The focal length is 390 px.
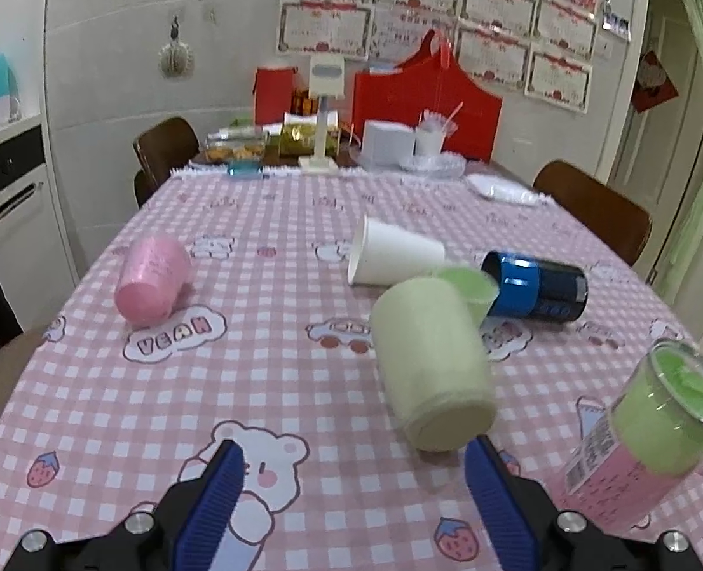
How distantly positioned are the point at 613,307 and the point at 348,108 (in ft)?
3.196

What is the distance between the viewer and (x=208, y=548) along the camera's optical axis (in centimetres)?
7.3

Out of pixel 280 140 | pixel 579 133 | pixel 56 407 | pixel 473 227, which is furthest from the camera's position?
pixel 579 133

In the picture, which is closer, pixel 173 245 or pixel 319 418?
pixel 319 418

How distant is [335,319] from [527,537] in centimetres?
30.1

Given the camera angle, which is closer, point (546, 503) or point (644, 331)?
point (546, 503)

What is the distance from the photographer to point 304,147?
829mm

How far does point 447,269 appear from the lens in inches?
14.87

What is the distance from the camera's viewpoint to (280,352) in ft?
1.023

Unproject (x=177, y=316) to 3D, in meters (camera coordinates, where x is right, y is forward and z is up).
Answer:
(-0.161, 0.336, -0.025)

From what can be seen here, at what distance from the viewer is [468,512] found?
0.206 metres

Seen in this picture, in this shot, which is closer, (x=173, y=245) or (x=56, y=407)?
(x=56, y=407)

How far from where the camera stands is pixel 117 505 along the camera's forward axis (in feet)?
0.587

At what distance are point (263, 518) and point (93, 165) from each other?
1399 mm

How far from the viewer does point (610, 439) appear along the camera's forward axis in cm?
16.0

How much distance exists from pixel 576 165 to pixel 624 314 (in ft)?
3.791

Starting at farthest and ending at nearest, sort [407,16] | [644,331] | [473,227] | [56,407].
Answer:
[407,16]
[473,227]
[644,331]
[56,407]

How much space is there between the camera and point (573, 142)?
1.273 m

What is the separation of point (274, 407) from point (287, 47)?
113.7 centimetres

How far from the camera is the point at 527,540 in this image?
2.51 inches

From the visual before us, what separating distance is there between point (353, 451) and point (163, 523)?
0.187 metres

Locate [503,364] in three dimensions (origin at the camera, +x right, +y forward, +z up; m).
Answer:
(0.138, 0.330, -0.069)

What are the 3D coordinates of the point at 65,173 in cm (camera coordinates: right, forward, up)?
(-103.5, 111.7, 45.6)
